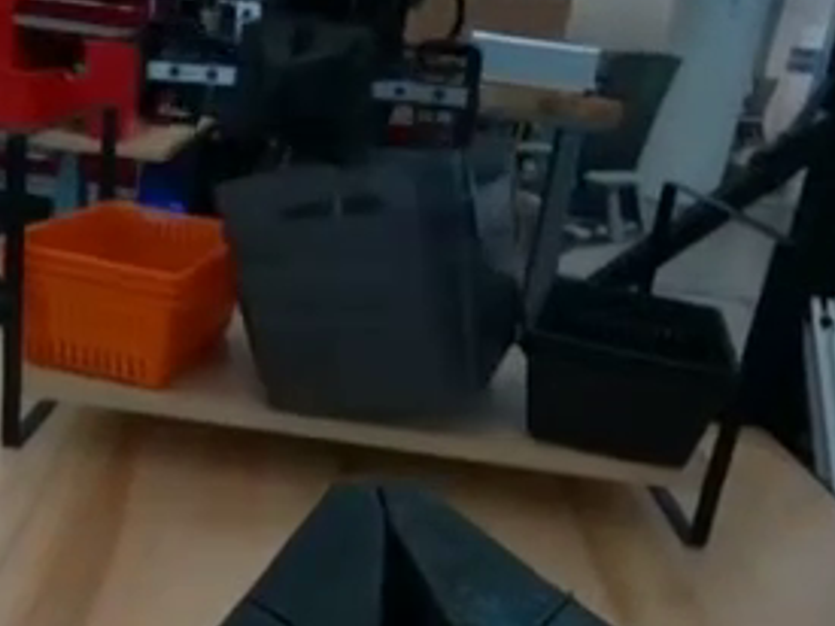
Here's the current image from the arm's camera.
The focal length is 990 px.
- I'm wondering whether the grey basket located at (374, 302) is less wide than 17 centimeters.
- Yes
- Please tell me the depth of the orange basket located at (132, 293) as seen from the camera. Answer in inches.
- 21 inches
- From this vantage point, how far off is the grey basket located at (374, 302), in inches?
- 20 inches
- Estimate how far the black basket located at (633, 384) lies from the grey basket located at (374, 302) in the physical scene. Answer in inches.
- 6 inches
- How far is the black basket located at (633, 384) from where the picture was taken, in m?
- 0.54 meters
